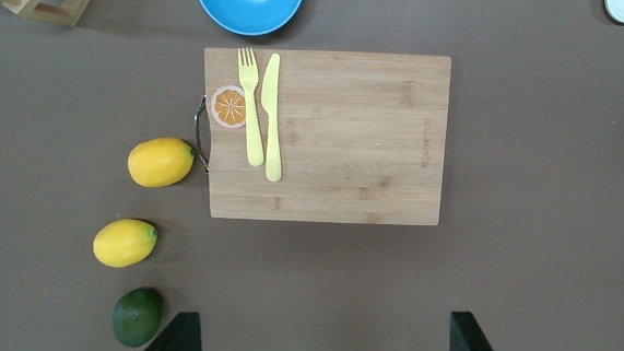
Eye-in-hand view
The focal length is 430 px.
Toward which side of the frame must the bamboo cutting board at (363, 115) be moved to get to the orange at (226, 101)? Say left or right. left
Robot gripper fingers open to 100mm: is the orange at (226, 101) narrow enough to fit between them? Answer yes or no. yes
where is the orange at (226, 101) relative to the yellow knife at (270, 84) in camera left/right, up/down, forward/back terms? 60mm to the left; 21mm down; 5mm forward
